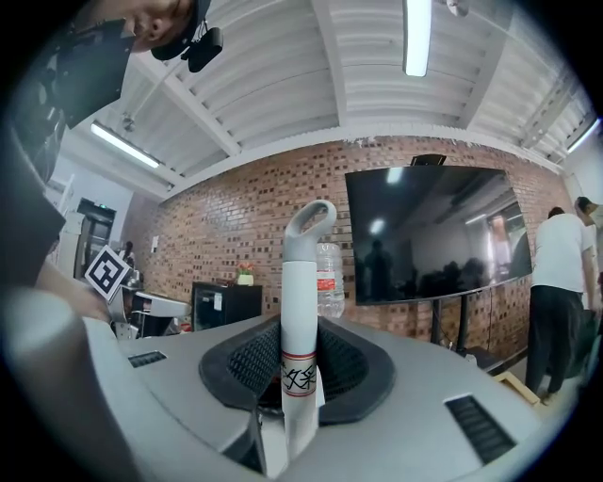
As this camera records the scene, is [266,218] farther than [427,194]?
Yes

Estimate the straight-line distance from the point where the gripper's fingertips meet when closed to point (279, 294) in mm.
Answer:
1138

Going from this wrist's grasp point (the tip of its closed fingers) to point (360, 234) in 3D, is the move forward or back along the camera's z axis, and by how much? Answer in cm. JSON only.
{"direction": "forward", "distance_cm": 59.0}

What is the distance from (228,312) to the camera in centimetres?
79.1

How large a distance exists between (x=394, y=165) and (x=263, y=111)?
1.656 meters

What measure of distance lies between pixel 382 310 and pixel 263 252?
1102 millimetres

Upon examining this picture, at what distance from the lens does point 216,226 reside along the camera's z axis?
1.567 meters

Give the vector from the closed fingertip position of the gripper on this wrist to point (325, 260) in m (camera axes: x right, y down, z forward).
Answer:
(0.137, 0.053, 0.645)

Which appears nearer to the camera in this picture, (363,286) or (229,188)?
(363,286)

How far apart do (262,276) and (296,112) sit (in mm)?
1966

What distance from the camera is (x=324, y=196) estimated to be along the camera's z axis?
124.9 centimetres

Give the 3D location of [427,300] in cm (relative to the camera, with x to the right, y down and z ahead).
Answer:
(60.4, 28.9, 52.1)

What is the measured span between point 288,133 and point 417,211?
6.342 ft

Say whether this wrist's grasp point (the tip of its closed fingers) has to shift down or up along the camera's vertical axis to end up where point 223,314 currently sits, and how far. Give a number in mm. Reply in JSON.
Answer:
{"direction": "down", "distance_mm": 418}

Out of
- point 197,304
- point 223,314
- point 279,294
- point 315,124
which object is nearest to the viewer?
point 223,314

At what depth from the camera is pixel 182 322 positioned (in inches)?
54.86

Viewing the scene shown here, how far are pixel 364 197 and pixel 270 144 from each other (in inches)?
62.51

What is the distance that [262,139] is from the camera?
1.820 meters

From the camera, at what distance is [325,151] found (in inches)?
54.30

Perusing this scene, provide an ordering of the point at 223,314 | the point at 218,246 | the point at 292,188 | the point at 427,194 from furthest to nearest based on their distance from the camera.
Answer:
the point at 218,246 → the point at 292,188 → the point at 223,314 → the point at 427,194

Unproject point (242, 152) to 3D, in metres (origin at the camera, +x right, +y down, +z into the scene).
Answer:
(-0.852, -1.276, 1.797)

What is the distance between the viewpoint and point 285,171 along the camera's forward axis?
145.1 centimetres

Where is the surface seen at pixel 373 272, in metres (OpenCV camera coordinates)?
(0.350, 0.155, 0.638)

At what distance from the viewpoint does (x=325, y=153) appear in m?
1.369

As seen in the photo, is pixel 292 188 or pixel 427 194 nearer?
pixel 427 194

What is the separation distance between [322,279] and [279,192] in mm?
1032

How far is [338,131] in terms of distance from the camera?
141.1 cm
